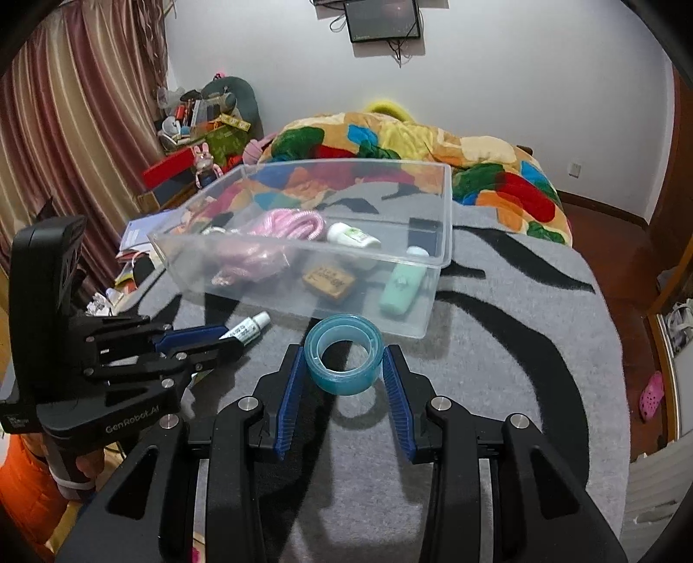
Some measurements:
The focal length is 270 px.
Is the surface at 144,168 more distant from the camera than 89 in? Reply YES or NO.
NO
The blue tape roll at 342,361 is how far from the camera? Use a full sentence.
The camera is 6.8 in from the blue tape roll at 342,361.
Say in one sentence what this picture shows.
Black gripper jaws are over a bed, with a clear plastic box of small items in front of them.
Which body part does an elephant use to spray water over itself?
An elephant uses its trunk to spray water over itself.
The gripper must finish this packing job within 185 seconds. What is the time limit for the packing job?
185 seconds
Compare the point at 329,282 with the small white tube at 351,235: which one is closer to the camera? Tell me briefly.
The point at 329,282 is the nearer one.
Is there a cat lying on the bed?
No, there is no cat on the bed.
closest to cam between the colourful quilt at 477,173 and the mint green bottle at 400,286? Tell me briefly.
the mint green bottle
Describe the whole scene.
A bedroom is seen from a gripper's camera, with a grey and black sheet on the bed and a bright patterned quilt bunched at the far end. A clear box holding several small items sits on the bed, and a blue ring-shaped roll is between the gripper's jaws. Striped curtains and a pile of belongings are on the left, and a reddish-brown floor shows on the right.
